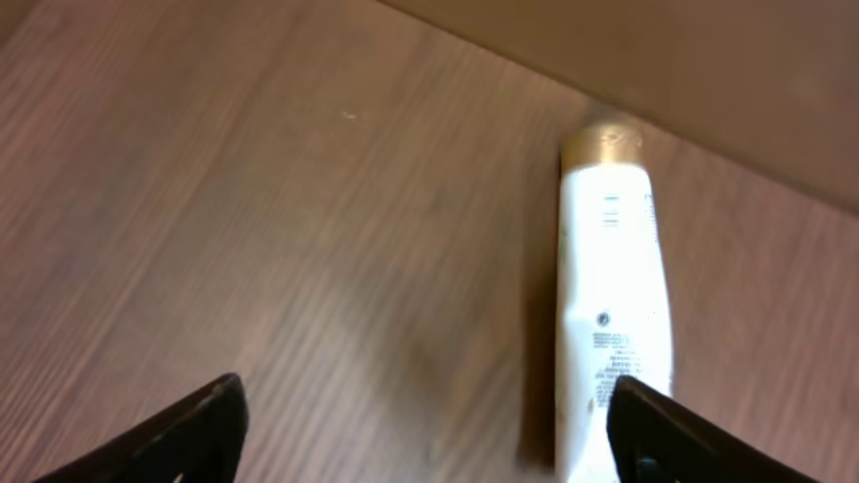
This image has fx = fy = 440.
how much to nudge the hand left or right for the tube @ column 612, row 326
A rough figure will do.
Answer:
Right by 4 inches
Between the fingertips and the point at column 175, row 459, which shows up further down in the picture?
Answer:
The point at column 175, row 459
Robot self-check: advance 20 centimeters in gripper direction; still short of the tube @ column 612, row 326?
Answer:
Nope
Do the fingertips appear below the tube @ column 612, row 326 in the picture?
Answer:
Yep
